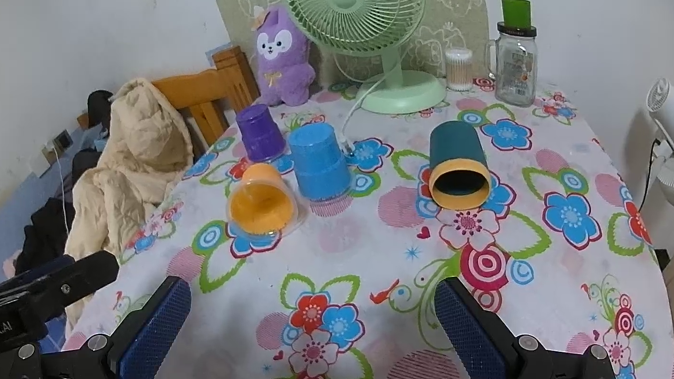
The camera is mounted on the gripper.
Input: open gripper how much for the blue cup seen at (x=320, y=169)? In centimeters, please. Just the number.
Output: 6.0
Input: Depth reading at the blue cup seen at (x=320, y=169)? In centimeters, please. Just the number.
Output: 33.2
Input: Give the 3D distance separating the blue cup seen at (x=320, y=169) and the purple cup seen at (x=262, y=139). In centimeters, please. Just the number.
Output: 14.3
